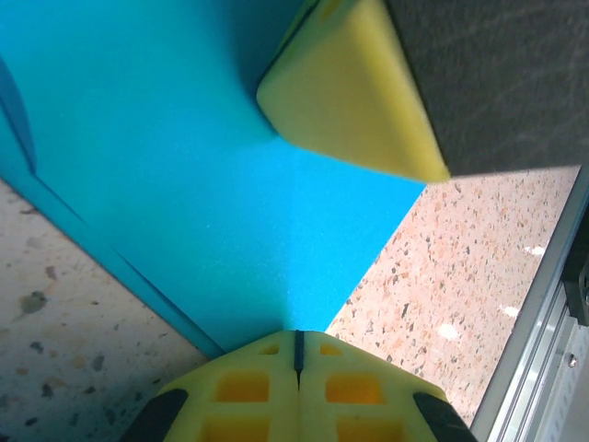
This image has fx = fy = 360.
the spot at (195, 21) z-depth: 7 cm
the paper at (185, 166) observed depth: 7 cm
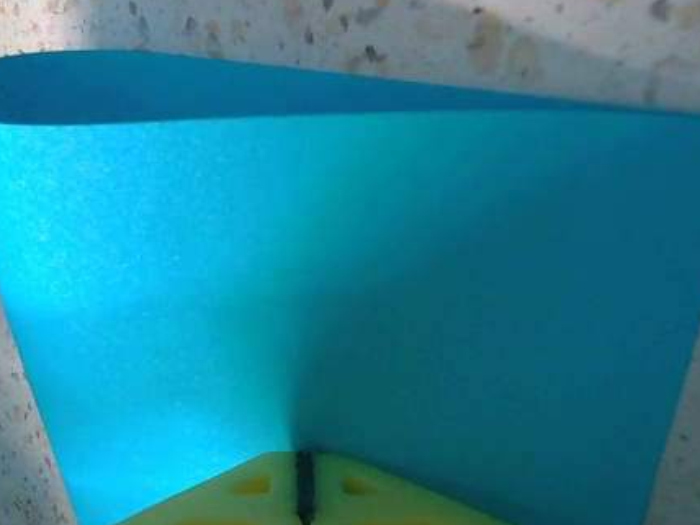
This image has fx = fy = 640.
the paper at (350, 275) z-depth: 8 cm
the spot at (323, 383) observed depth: 8 cm
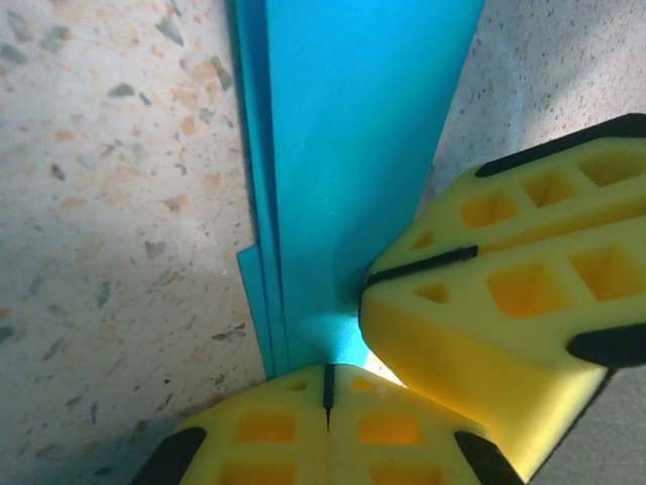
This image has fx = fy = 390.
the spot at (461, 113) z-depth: 11 cm
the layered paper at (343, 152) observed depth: 7 cm
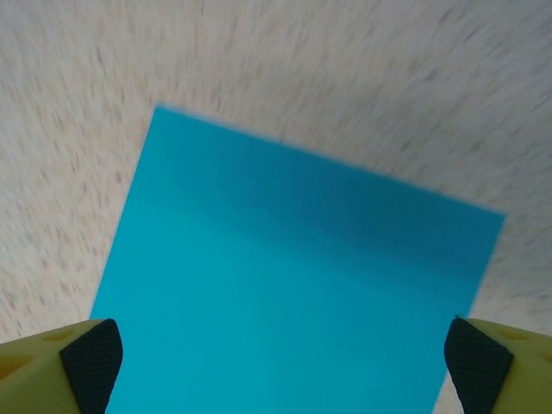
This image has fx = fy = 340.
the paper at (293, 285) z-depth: 18 cm
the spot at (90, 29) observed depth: 20 cm
